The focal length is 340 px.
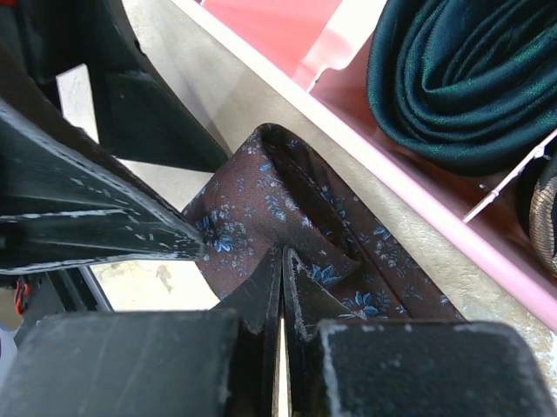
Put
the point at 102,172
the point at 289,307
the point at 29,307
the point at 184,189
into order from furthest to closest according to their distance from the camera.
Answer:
the point at 29,307
the point at 184,189
the point at 102,172
the point at 289,307

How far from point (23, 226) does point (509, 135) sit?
0.546ft

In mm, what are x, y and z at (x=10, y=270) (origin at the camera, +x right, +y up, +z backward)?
(-102, -21, -126)

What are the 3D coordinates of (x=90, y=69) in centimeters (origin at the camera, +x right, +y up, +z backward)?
(-10.1, 7.5, -17.6)

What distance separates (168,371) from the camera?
3.0cm

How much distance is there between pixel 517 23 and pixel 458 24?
0.67 inches

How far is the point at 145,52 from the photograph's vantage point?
0.258 meters

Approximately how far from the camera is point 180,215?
14.0 cm

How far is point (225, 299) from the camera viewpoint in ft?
0.297

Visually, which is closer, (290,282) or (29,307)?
(290,282)

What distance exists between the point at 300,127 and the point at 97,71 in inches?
4.37

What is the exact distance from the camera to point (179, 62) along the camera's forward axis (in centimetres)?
24.1

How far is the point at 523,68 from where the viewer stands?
89mm

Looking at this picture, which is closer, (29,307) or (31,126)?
(31,126)

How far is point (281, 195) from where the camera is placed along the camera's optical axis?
0.145 metres

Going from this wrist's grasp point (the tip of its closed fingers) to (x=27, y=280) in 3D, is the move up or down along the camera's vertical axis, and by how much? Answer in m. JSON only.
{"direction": "down", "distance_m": 0.047}

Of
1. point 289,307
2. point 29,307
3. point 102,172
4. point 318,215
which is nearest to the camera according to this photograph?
point 289,307

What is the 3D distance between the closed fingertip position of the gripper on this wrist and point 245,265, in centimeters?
1.8

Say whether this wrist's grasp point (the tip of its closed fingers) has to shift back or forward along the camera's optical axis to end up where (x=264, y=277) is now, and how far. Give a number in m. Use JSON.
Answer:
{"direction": "back", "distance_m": 0.042}

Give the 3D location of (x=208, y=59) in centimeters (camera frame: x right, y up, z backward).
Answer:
(-5.1, 10.3, -22.7)

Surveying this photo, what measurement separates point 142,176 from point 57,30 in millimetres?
125

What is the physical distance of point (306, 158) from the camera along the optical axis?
175 millimetres

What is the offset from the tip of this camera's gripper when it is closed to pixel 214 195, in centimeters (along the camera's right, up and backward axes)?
(-3.2, 2.7, -1.2)

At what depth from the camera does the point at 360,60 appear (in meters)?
0.112

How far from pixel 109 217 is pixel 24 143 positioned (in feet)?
0.120

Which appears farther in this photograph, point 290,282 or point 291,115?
point 291,115

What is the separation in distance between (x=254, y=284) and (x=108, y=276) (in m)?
0.242
